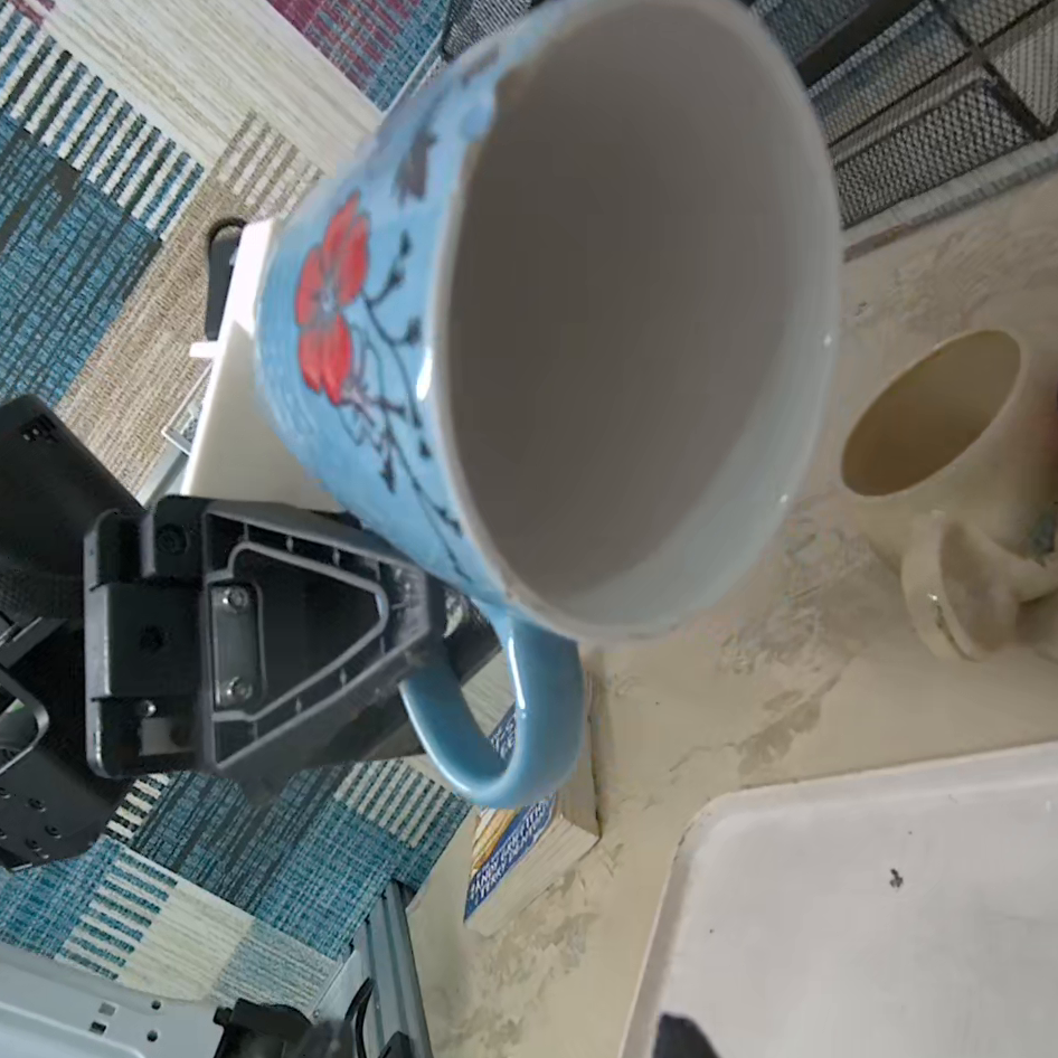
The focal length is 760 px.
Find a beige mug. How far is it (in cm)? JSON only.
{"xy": [989, 511], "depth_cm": 28.5}
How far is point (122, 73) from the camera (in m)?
0.639
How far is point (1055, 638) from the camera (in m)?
0.313
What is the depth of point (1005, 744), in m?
0.306
